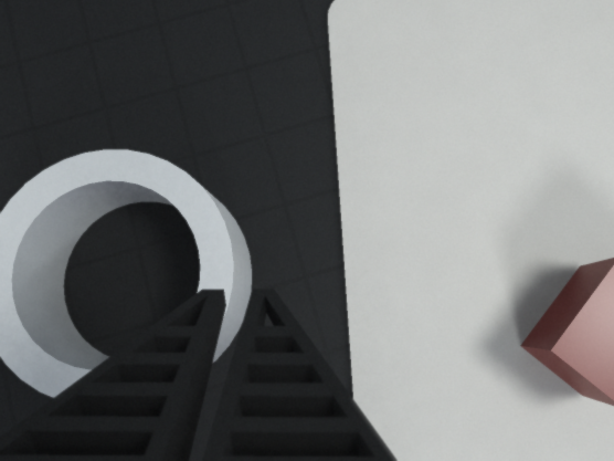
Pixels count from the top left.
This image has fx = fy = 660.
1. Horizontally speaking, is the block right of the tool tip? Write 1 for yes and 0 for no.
1
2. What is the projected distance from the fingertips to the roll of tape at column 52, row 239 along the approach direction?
13.9 cm
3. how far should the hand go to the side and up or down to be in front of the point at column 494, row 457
8.4 cm to the right, 16.7 cm down
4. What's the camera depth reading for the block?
25.7 cm
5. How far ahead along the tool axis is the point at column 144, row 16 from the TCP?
23.5 cm
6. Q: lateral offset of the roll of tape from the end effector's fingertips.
11.4 cm to the left
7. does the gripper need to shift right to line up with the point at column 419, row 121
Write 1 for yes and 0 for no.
1
